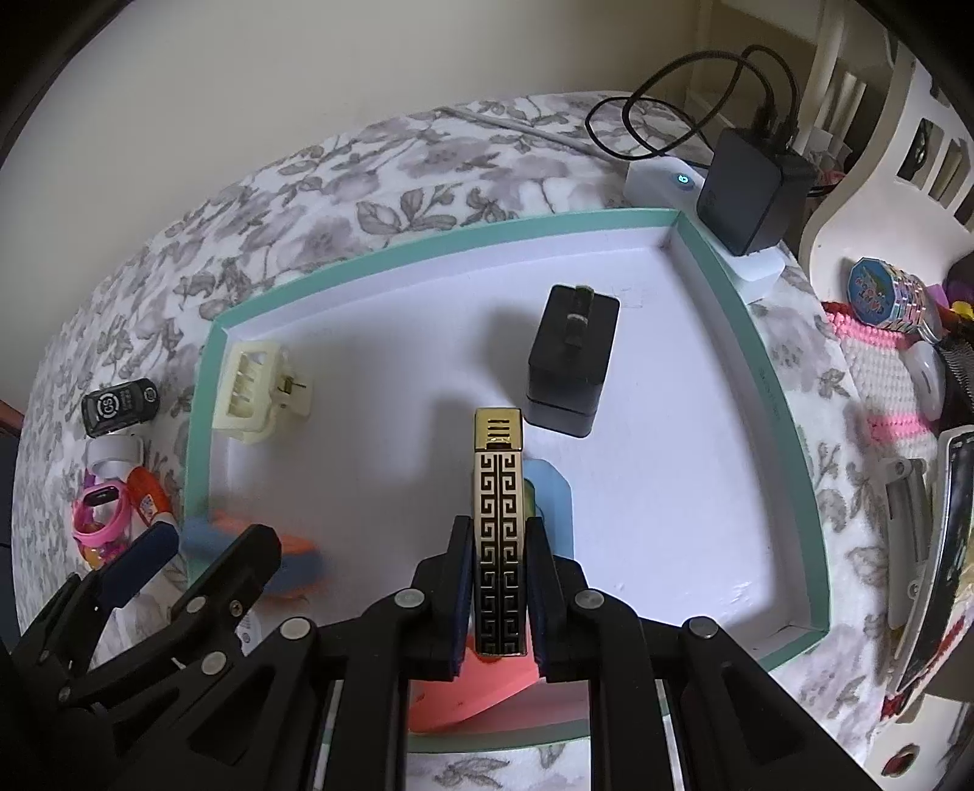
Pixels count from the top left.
Q1. Measured from the camera, what are the coordinates of the black adapter along x right, y down, z forward? Please use inches.
A1. [4.8, -4.6, 5.0]

Q2. Please state where the black charger is relative to the camera as three numbers (x, y, z) in inches, using axes x right, y down, z forward.
A2. [1.0, -0.8, 4.7]

Q3. where is the gold-and-black patterned bar relative to the camera? answer as x, y, z in inches, using x right, y down, z forward.
A3. [0.1, 1.1, 4.4]

